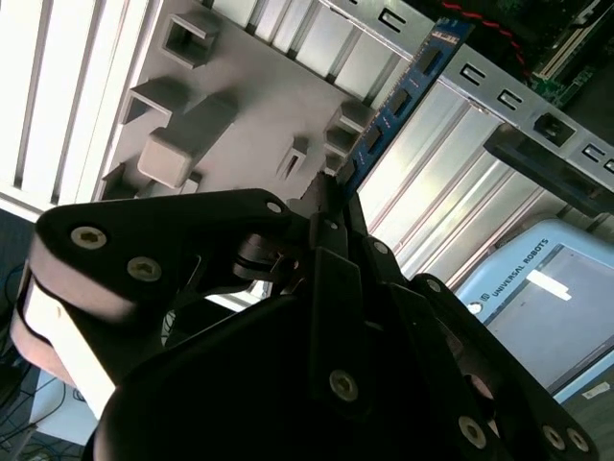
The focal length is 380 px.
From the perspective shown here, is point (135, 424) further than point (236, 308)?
No

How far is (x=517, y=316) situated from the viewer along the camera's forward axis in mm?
432

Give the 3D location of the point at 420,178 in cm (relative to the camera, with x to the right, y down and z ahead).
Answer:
(11.4, -4.9, 37.8)

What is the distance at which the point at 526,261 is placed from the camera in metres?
0.38

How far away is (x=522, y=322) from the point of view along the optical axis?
0.44 m

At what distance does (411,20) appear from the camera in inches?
6.33

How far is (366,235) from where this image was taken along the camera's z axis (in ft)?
0.46

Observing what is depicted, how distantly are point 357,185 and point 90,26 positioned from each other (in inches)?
12.28

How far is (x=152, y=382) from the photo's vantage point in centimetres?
5.9

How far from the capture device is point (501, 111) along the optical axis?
0.582 feet

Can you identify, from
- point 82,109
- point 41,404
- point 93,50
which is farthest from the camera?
point 41,404

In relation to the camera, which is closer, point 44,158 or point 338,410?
point 338,410

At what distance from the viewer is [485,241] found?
41.1cm

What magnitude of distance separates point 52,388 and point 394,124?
7.251ft

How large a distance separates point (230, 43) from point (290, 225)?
0.26m

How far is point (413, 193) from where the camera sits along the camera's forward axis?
388 mm

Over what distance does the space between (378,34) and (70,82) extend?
31.5cm

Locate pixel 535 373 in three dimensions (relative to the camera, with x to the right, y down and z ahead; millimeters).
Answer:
(296, 187, 484)

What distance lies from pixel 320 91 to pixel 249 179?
0.362 ft

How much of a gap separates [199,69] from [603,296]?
1.576ft

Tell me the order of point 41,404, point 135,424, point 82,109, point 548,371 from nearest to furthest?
point 135,424 < point 82,109 < point 548,371 < point 41,404

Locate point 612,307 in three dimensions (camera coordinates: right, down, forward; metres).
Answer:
(0.344, 0.090, 0.421)

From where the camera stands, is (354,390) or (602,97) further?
(602,97)
